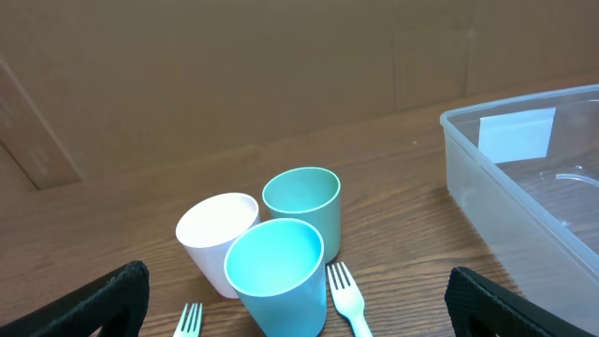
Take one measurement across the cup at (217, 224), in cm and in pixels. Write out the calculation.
Physical span ≈ 7.8 cm
Endpoints: (203, 273), (227, 193)
Span in the image = sqrt((227 - 203)^2 + (273 - 193)^2) = 84 px
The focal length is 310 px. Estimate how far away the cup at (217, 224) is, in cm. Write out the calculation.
Distance from the camera = focal length * physical span / span in the image = 310 * 7.8 / 84 = 28.8 cm
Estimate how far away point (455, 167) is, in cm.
33.4
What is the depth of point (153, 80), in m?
0.534
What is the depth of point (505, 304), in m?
0.070
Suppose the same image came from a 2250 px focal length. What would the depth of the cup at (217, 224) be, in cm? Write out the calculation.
Distance from the camera = focal length * physical span / span in the image = 2250 * 7.8 / 84 = 208.9 cm
